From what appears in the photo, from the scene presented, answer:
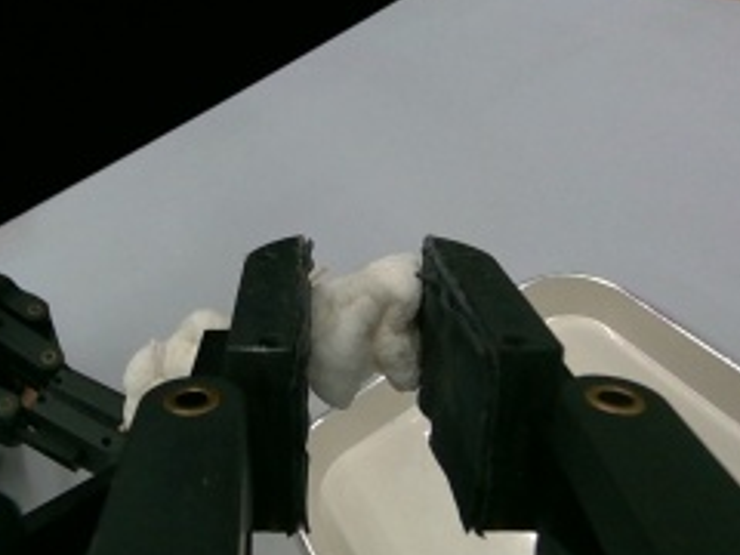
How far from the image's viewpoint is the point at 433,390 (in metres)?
0.089

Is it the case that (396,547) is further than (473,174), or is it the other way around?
(473,174)

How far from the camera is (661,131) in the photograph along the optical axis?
0.352 m

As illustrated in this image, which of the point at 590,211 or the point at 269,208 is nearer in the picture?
the point at 590,211

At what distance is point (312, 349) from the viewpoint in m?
0.089

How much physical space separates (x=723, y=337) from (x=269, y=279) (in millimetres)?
224

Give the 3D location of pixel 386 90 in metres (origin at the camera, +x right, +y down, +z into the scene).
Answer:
(0.011, -0.130, 0.463)

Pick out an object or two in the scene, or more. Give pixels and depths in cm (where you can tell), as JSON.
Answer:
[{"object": "loose marshmallow", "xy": [365, 328], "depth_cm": 8.9}, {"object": "tray", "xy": [396, 528], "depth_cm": 24.3}, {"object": "skewered marshmallow", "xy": [171, 346]}]

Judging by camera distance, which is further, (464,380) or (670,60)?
(670,60)

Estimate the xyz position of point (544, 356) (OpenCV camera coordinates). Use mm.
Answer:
(18, 8, 71)

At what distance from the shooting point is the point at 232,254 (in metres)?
0.384

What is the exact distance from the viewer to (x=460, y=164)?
14.96 inches

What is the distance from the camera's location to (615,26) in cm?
43.4

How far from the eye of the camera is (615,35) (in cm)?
42.6

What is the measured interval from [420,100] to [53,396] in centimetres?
30.3

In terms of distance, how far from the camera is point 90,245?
43.8 cm

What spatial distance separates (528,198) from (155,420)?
0.304m

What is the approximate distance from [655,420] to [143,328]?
1.090 ft
